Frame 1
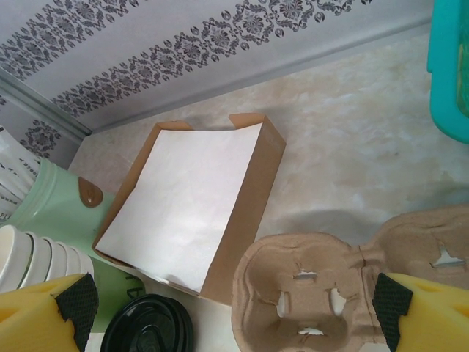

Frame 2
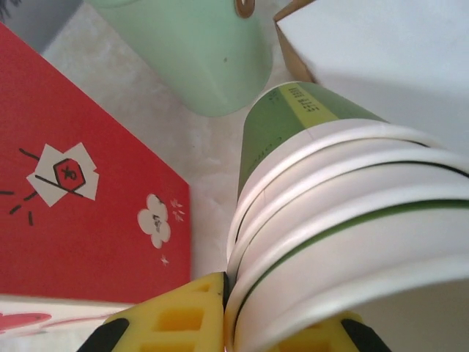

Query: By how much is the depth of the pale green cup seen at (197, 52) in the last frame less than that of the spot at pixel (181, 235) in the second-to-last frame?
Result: 12 centimetres
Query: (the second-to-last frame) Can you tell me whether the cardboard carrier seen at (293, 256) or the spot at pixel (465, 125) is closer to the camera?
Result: the spot at pixel (465, 125)
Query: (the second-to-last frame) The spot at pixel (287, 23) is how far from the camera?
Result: 41 centimetres
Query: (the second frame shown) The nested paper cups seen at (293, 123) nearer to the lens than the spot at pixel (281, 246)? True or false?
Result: false
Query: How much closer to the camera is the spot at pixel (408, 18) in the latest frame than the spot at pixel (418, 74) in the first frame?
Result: 12 centimetres
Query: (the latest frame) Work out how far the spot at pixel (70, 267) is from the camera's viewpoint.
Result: 12 centimetres
